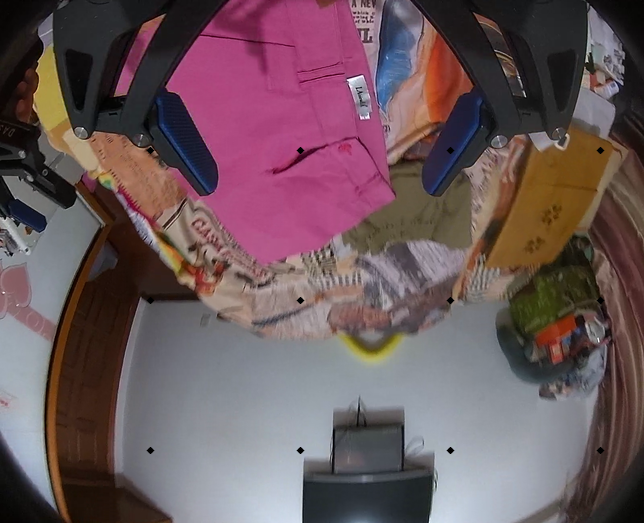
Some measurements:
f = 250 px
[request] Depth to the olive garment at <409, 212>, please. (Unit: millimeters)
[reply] approximately 455 mm
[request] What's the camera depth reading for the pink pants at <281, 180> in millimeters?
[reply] approximately 352 mm
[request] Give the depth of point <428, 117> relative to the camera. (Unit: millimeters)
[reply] approximately 311 mm
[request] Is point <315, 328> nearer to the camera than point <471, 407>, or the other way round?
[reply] point <315, 328>
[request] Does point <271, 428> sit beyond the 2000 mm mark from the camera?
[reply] no
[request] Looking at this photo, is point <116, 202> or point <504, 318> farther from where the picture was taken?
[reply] point <504, 318>
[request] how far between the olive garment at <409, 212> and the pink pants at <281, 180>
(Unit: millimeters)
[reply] approximately 256 mm
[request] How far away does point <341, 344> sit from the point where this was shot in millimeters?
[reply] approximately 1516 mm
